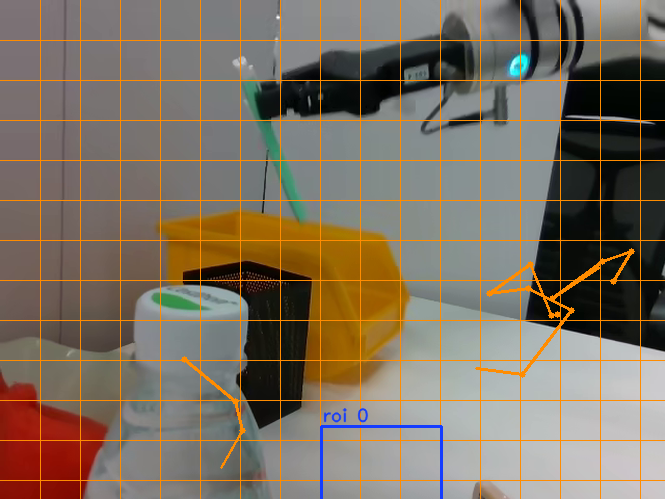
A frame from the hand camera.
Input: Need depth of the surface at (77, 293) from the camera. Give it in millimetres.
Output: 617mm.
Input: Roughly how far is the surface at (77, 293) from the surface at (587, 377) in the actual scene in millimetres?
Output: 513mm.
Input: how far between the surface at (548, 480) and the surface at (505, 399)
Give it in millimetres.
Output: 130mm.
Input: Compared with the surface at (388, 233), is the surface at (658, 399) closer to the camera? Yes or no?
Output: Yes.
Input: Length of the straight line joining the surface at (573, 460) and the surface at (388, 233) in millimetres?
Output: 483mm.
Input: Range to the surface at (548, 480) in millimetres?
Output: 446mm.
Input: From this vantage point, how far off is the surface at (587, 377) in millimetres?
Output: 645mm.
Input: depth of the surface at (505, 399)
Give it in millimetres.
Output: 573mm.
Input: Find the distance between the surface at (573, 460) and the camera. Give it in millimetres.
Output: 478mm.
